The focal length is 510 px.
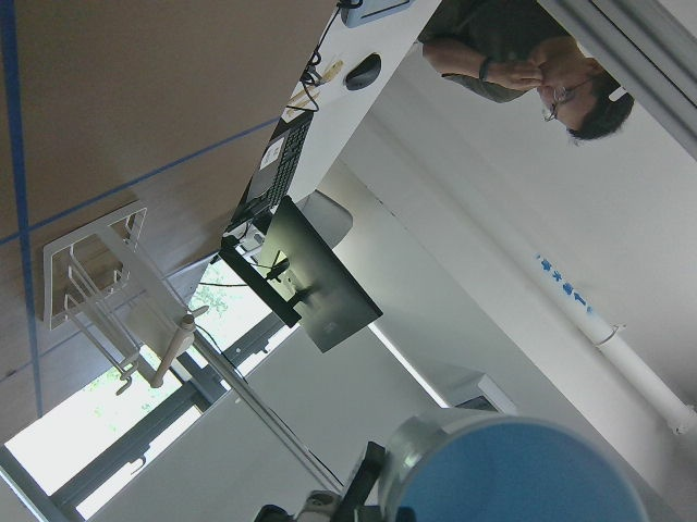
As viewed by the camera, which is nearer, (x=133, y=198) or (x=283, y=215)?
(x=133, y=198)

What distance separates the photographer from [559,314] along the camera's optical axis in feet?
8.416

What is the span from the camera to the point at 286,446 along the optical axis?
132.9 centimetres

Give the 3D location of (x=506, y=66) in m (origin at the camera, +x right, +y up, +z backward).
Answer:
(0.463, 0.579, -1.486)

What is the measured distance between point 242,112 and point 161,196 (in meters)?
0.159

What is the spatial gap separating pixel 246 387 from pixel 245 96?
2.915 ft

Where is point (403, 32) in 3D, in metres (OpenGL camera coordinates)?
(0.129, 0.552, -1.204)

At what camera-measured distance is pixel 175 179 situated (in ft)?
2.249

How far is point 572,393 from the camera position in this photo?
7.890 feet

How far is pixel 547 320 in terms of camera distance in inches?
99.16

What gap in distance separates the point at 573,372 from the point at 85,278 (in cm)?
236.7

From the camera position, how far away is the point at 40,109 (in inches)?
15.92

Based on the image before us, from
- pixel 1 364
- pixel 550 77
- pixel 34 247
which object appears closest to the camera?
pixel 34 247

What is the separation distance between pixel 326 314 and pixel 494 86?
93.9cm

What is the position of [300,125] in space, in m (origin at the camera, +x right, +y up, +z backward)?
(-0.110, 0.312, -1.142)

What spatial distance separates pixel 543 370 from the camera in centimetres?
239.5

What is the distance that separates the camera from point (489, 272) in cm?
250.6

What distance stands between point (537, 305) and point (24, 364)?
226.0cm

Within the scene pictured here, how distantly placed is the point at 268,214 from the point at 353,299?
618mm

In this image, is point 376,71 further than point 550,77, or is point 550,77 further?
point 550,77

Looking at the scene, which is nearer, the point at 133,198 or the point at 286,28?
the point at 286,28

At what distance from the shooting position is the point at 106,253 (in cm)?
70.5

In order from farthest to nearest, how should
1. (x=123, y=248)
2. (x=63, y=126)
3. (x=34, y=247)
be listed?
(x=123, y=248)
(x=34, y=247)
(x=63, y=126)
